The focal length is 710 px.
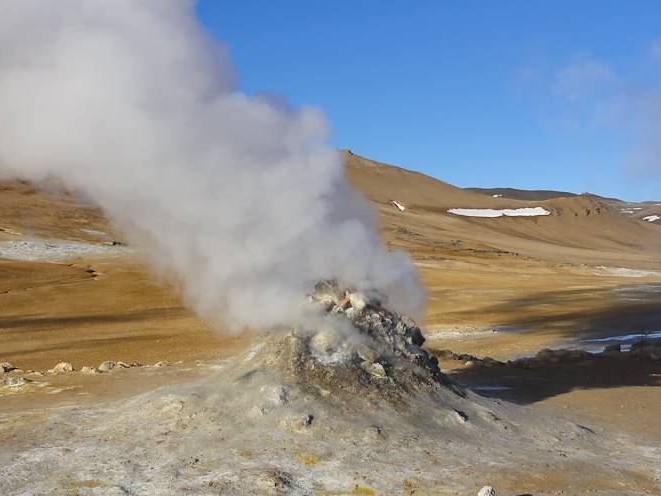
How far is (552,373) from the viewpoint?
14.7 meters

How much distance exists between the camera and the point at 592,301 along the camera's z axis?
1228 inches

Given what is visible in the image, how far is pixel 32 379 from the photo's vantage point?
13.1 meters

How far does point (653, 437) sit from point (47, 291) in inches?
1125

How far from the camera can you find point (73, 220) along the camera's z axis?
2308 inches

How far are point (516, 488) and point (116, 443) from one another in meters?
4.30

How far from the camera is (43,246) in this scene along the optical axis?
4640cm

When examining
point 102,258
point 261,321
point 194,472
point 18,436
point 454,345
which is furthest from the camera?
point 102,258

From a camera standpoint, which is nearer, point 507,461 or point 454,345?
point 507,461

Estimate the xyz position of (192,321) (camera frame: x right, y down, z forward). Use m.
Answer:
(-4.93, 2.63, 25.21)

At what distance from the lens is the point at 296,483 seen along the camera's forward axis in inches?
269

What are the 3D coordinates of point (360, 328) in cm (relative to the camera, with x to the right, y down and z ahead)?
(42, 112, 983)

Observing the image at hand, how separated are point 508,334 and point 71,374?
13551 mm

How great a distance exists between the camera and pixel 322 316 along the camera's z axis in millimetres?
9734

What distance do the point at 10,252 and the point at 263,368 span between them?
38.6m

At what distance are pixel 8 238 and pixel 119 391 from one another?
4054 cm

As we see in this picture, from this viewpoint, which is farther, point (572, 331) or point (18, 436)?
point (572, 331)

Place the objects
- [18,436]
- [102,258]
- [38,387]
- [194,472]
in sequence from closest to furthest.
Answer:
[194,472]
[18,436]
[38,387]
[102,258]

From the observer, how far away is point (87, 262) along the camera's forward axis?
4437 cm

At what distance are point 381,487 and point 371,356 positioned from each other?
2816 mm

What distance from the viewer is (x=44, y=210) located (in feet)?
193

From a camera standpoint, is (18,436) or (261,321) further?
(261,321)

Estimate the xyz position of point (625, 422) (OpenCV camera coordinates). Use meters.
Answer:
(4.34, 2.57, 10.42)
